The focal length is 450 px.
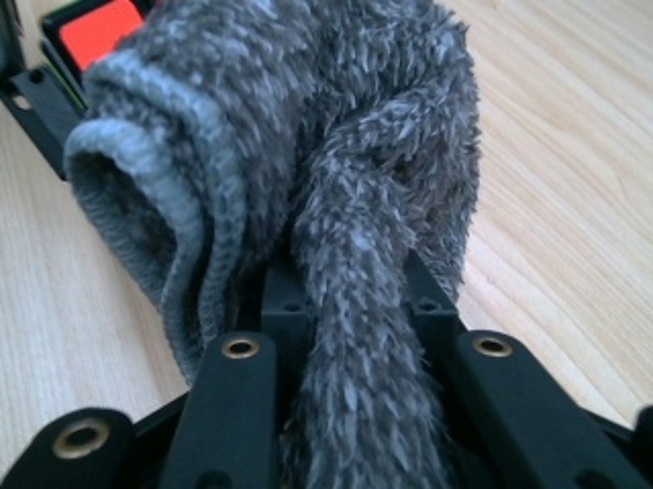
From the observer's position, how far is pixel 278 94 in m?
0.075

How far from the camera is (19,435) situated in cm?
14.3

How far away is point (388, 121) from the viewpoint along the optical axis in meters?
0.088

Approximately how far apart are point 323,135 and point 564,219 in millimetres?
199

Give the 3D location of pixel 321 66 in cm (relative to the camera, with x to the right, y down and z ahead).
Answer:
(-0.1, -3.4, 8.4)

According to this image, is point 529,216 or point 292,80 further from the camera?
point 529,216

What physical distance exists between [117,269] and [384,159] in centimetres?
14.0

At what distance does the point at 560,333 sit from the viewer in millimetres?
201

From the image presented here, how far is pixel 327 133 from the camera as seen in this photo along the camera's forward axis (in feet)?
0.291

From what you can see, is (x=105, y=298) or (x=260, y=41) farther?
(x=105, y=298)

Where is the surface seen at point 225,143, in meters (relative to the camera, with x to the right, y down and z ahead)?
(-0.016, -0.016, 0.070)

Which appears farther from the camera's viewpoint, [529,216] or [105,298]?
[529,216]

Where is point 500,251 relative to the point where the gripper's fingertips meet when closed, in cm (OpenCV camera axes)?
(8.3, -0.3, 11.0)

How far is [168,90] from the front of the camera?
0.217 feet

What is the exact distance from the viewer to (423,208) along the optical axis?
0.102 metres

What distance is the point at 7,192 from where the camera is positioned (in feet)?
0.644

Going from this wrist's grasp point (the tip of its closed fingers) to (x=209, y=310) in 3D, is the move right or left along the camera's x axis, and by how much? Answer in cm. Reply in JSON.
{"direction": "left", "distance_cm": 2.6}

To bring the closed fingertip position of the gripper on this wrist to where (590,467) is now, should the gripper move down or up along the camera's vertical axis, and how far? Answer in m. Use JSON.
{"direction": "down", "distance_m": 0.018}

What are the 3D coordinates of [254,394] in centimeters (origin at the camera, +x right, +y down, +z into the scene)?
(-1.0, 2.0, 5.9)

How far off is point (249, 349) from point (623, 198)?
26.3cm

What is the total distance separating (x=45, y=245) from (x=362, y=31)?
16.7cm

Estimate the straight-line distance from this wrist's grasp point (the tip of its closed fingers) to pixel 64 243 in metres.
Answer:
0.138

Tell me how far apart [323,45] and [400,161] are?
0.027 meters

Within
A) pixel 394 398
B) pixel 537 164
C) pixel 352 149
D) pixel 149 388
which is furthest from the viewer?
pixel 537 164

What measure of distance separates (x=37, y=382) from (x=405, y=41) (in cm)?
16.3

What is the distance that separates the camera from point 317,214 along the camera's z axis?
0.273 feet

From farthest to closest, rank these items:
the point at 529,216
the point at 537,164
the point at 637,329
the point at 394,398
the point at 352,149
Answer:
the point at 537,164 → the point at 529,216 → the point at 637,329 → the point at 352,149 → the point at 394,398
